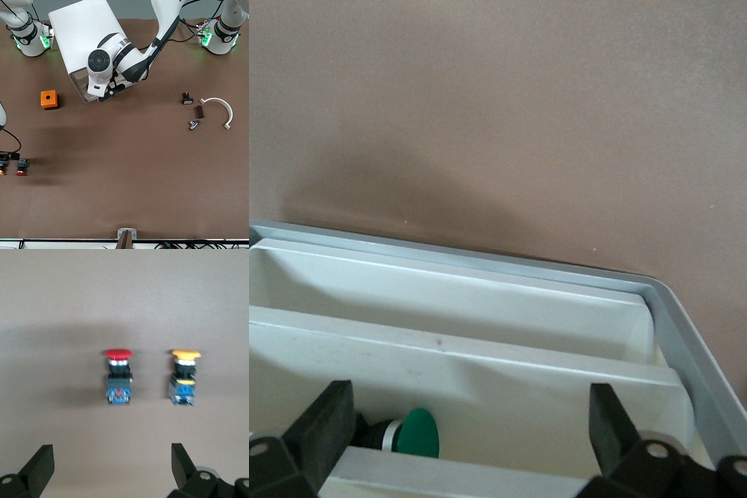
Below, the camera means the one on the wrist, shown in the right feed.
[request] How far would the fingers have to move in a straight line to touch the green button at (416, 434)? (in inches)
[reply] 2.3 inches
